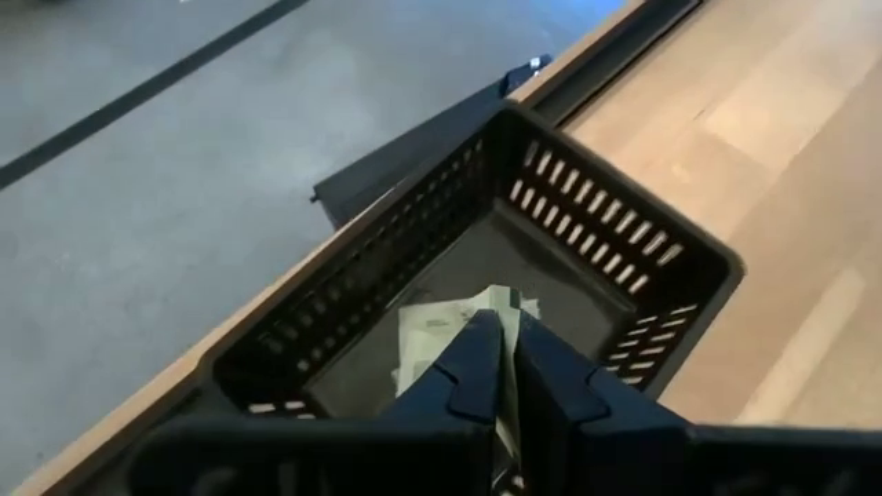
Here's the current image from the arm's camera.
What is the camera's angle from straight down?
24 degrees
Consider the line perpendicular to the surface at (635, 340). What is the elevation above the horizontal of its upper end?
10 degrees
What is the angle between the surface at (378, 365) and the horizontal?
0 degrees
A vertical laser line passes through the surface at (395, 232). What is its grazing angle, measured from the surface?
12 degrees
